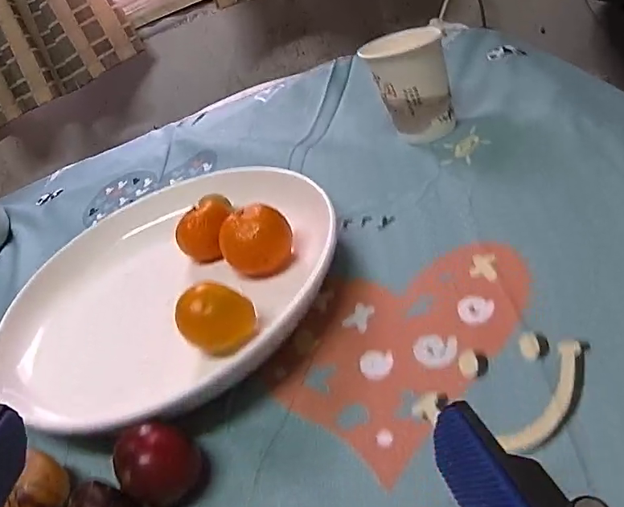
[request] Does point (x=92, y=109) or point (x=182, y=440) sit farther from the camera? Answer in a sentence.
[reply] Measured from the camera, the farther of point (x=92, y=109) and point (x=182, y=440) is point (x=92, y=109).
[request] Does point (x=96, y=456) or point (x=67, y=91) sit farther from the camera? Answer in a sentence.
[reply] Measured from the camera, the farther of point (x=96, y=456) and point (x=67, y=91) is point (x=67, y=91).
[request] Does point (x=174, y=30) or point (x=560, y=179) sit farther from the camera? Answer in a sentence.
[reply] Measured from the camera, the farther of point (x=174, y=30) and point (x=560, y=179) is point (x=174, y=30).
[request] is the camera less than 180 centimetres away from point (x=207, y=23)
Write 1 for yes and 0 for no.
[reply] 1
